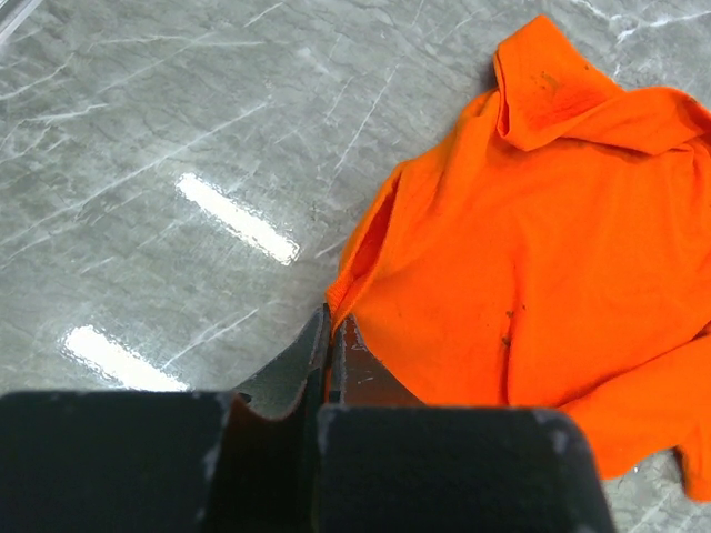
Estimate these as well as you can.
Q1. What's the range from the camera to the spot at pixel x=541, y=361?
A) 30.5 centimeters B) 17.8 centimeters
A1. A)

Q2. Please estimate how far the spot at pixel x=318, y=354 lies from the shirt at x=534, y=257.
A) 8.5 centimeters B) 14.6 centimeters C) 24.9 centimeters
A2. C)

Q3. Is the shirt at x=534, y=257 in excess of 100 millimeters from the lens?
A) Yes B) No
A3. A)

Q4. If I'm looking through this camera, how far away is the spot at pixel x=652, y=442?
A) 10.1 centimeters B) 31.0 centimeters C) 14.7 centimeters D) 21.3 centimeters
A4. B)

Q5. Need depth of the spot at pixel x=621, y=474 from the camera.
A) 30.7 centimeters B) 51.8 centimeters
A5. A)

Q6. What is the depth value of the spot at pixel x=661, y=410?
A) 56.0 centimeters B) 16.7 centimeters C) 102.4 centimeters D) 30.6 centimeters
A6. D)

